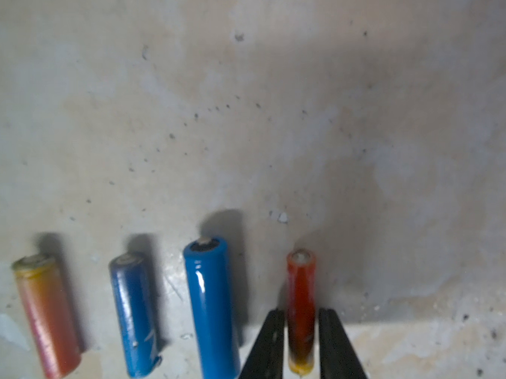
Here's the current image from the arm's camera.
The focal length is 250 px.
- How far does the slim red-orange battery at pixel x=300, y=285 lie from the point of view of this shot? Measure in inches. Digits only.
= 3.4
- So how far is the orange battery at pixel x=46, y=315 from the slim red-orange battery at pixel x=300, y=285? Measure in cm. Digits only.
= 8.6
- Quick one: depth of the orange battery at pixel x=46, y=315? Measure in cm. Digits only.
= 8.4
